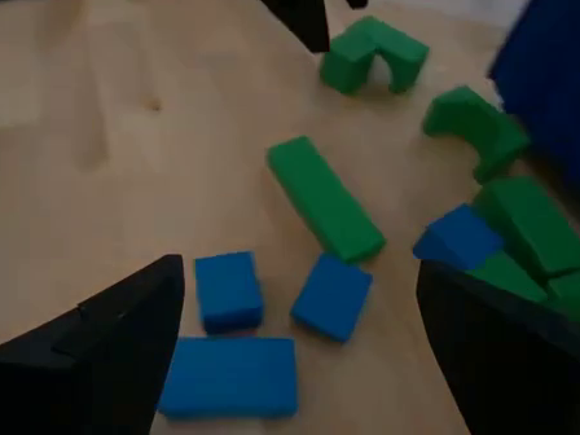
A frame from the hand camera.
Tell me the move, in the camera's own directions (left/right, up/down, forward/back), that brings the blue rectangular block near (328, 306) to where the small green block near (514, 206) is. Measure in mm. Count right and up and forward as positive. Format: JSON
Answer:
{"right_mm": 110, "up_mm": 48, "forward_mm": 30}
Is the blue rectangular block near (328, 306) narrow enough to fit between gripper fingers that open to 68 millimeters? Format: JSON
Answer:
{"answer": true}
